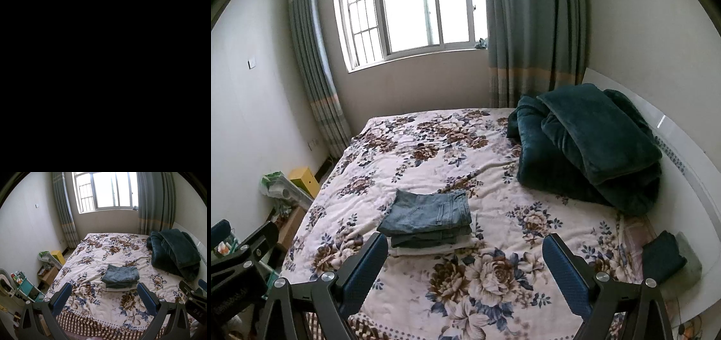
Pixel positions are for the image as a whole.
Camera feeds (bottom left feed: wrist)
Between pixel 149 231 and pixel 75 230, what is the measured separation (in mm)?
1801

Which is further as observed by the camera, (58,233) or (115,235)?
(58,233)

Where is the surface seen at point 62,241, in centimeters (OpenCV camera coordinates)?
(-117.0, -51.6, 197.5)

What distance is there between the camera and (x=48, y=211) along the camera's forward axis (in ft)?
4.15

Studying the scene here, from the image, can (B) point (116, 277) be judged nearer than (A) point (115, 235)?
Yes

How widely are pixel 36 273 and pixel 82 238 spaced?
150.4 centimetres

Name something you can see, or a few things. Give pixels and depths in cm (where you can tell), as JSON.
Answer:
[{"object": "floral bedspread", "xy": [93, 254], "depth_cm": 112.4}, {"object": "teal rack", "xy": [27, 288]}]

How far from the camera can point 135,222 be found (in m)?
1.46

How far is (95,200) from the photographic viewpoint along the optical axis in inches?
56.88

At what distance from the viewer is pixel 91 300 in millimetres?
629

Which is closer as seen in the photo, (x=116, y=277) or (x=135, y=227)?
(x=116, y=277)

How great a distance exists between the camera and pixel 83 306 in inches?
23.15

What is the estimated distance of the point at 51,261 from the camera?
4.423 ft

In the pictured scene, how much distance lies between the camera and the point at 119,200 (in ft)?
4.46

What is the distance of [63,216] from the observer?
1.60m

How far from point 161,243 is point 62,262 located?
1959 mm

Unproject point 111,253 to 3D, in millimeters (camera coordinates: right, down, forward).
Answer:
(109, -90, 1101)

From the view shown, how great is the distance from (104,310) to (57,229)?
2086 mm
